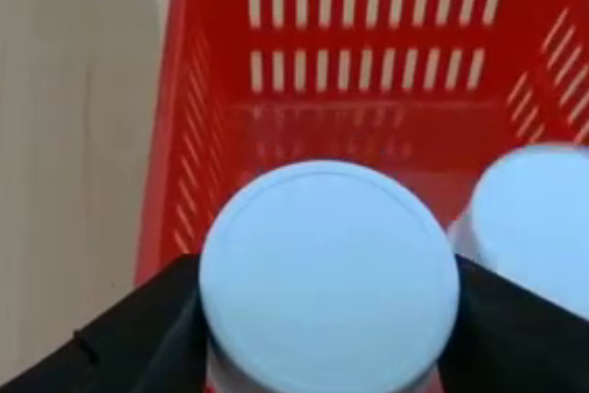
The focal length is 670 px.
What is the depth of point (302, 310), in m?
0.087
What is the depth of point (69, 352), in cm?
7.1
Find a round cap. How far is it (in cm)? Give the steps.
Pixel: (327, 265)
Endpoints: (200, 283), (456, 283)
Size in pixels = 456 - 200 = 256 px
Physical size: about 3.4 cm
Depth = focal length * physical size / size in pixels = 670 * 3.4 / 256 = 8.9 cm
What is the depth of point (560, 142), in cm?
19.3
